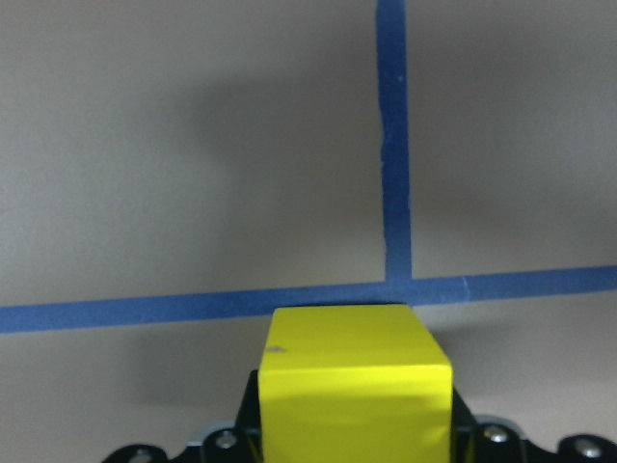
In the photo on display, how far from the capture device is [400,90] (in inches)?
6.01

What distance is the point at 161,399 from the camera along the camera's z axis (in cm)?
16.7

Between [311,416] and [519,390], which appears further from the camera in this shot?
[519,390]

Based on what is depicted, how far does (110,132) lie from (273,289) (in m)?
0.078

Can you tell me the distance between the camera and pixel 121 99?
0.151 meters

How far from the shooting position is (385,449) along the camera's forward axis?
0.119 meters

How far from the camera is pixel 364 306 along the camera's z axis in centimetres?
16.2

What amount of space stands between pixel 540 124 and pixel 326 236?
3.31 inches

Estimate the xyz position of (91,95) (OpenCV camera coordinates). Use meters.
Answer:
(-0.074, -0.047, 0.150)

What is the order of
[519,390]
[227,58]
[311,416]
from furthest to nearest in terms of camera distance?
1. [519,390]
2. [227,58]
3. [311,416]

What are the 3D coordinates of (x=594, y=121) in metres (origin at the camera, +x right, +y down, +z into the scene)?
(0.099, -0.039, 0.156)

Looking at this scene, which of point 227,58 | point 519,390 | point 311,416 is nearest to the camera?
point 311,416

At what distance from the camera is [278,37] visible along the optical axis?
0.149 metres

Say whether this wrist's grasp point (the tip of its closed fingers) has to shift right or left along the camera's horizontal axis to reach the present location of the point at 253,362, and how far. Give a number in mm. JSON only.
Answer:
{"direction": "left", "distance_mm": 34}

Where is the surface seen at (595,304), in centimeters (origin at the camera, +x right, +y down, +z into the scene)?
(10.5, 2.6, 16.6)

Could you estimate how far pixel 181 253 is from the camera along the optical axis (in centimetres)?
15.9

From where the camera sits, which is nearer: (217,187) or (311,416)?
(311,416)

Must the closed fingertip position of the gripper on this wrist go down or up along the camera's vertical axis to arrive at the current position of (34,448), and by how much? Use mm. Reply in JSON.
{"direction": "down", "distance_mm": 24}

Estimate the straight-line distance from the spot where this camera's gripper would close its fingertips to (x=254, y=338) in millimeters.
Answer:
39

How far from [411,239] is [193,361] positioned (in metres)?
0.091

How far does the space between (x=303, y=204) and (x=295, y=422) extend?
0.072 metres

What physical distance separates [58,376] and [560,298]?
7.39 inches

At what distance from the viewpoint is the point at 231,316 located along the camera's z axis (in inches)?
6.42

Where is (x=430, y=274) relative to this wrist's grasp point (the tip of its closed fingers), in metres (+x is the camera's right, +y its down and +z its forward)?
(0.031, -0.043, 0.002)

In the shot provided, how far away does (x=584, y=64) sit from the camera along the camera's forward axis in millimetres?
153

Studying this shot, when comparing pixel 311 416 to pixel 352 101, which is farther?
pixel 352 101

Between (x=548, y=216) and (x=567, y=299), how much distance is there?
1.27 inches
